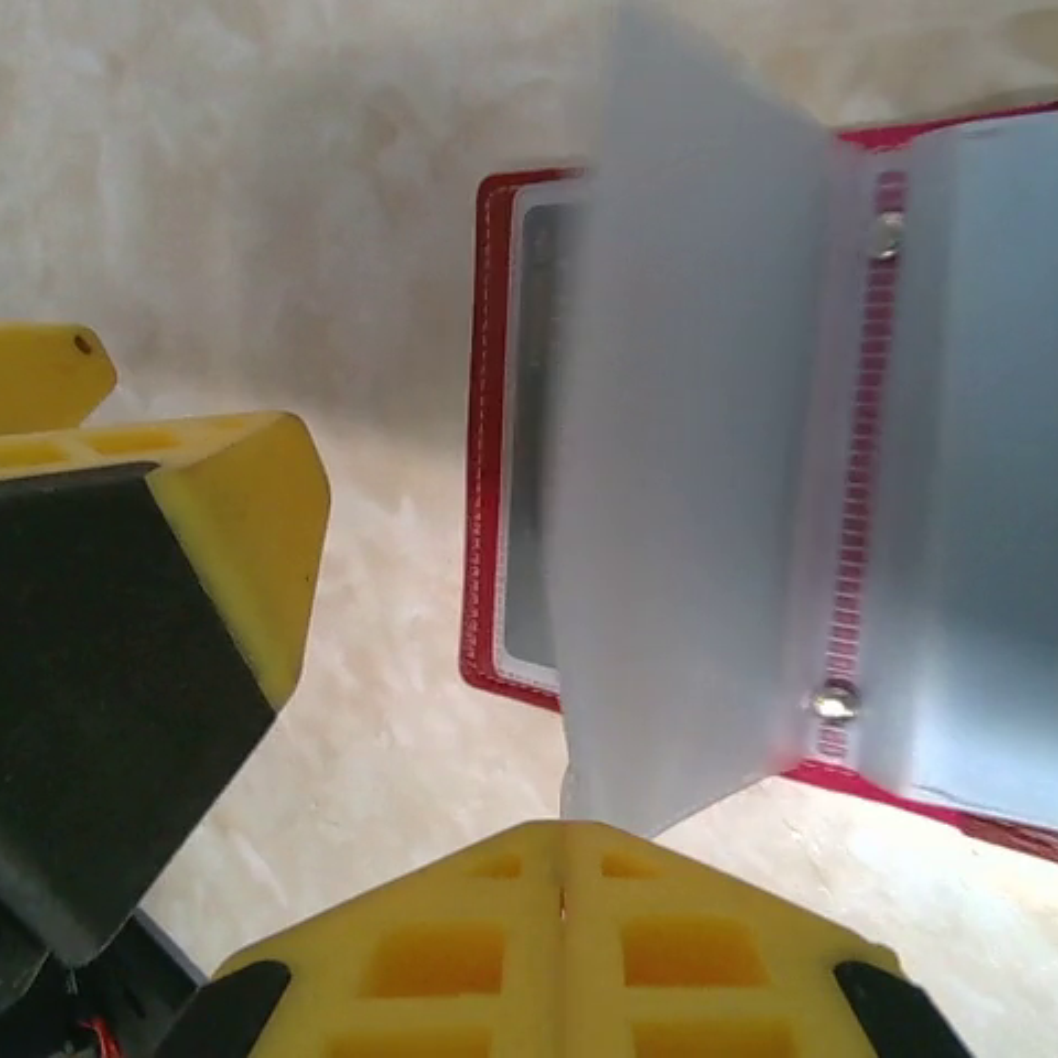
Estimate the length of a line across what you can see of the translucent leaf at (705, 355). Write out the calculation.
Actual span ≈ 12.6 cm
Edges: (661, 829), (733, 67)
Span in the image = √((733 − 661)² + (829 − 67)²) = 765 px
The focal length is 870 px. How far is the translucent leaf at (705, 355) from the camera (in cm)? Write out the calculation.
Distance from the camera = focal length × actual span ÷ span in the image = 870 × 12.6 ÷ 765 = 14.3 cm
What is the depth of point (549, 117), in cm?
16.6
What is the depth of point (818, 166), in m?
0.133
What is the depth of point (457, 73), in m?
0.178
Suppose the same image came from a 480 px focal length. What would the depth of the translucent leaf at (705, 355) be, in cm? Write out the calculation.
Distance from the camera = focal length × actual span ÷ span in the image = 480 × 12.6 ÷ 765 = 7.9 cm
